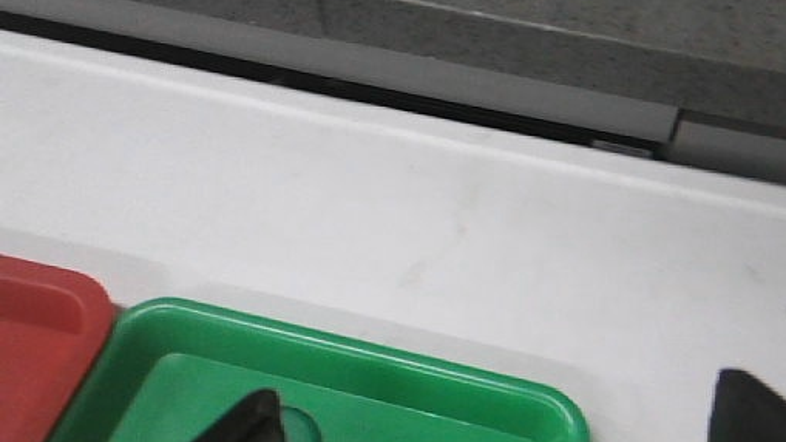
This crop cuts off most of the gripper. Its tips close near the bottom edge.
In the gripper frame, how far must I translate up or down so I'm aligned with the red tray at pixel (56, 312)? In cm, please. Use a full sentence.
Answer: For the arm to point straight at the red tray at pixel (56, 312), its up/down shift in the end effector's frame is 11.1 cm down.
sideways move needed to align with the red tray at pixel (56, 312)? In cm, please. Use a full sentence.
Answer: The sideways correction needed to align the end effector with the red tray at pixel (56, 312) is 23.2 cm to the left.
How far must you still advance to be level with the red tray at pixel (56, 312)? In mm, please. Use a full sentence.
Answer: The gripper's remaining advance to be level with the red tray at pixel (56, 312) is 261 mm.
